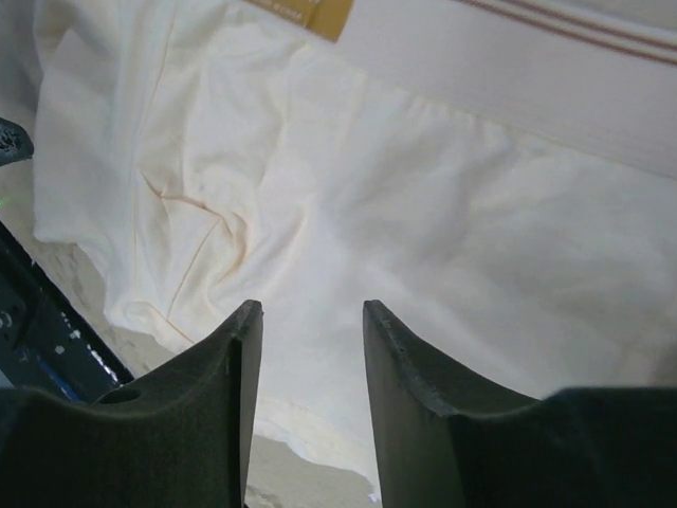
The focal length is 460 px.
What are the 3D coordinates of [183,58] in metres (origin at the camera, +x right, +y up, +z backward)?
(-0.070, 0.088, -0.204)

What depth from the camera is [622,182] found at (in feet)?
0.48

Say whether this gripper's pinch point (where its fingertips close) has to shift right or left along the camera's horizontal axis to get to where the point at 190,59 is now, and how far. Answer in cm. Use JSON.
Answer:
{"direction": "left", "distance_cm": 5.7}

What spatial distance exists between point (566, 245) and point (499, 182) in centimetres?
3.1

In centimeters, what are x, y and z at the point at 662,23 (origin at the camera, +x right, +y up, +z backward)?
(8.9, 6.3, -13.0)

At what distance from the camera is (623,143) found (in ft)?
0.47

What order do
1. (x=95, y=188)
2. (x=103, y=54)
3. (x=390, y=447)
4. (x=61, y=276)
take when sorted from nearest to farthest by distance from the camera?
(x=390, y=447), (x=103, y=54), (x=95, y=188), (x=61, y=276)

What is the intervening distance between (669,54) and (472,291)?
0.09 metres

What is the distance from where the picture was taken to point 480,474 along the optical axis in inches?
2.07

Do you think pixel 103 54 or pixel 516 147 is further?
pixel 103 54

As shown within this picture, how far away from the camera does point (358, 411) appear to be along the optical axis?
0.22 m

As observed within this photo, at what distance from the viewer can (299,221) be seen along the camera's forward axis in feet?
0.67

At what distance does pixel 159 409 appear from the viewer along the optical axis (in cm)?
6.0

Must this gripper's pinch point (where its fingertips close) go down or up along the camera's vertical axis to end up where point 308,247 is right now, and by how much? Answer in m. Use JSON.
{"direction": "up", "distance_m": 0.021}

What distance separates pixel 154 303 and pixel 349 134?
0.16 m

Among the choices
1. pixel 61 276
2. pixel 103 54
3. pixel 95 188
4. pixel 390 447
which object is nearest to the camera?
pixel 390 447

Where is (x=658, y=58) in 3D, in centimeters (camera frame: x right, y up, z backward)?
(9.0, 5.5, -13.3)

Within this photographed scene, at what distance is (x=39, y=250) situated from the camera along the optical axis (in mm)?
309

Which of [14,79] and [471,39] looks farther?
[14,79]

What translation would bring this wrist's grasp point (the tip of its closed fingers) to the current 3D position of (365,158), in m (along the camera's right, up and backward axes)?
(0.019, 0.055, -0.032)

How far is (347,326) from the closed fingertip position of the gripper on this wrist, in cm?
6.4

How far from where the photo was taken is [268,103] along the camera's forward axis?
0.19m

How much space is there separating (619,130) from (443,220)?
6.1 cm

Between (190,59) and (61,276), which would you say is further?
(61,276)

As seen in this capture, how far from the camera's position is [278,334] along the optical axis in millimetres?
230

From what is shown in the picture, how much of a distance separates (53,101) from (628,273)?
29.1cm
